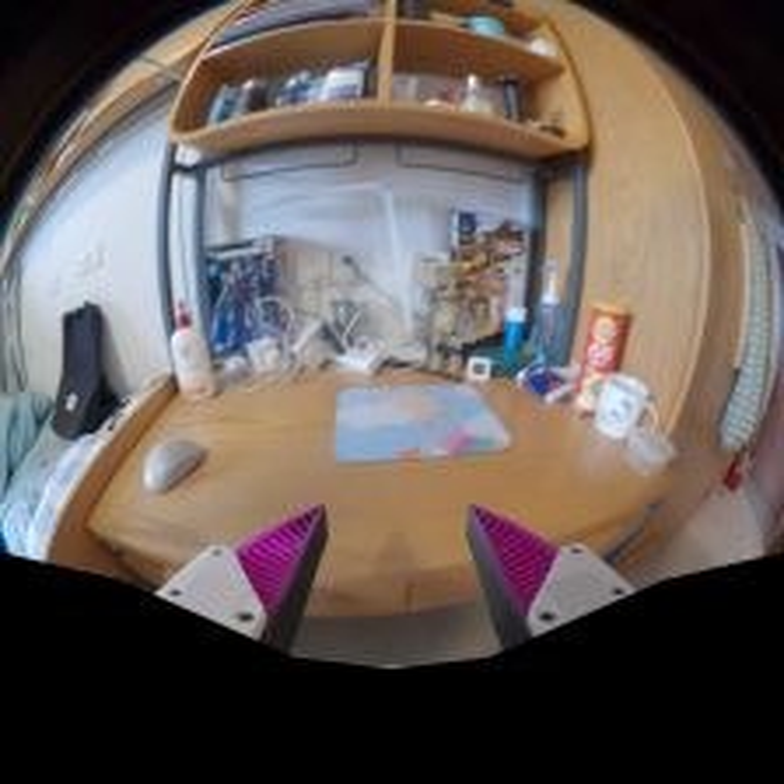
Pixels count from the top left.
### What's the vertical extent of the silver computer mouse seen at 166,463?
I'd say 34 mm.

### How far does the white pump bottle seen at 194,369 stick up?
Its top is 180 mm up.

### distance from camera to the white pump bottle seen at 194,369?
The camera is 507 mm from the white pump bottle seen at 194,369.

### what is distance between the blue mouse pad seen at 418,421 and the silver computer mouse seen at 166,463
It comes to 389 mm.

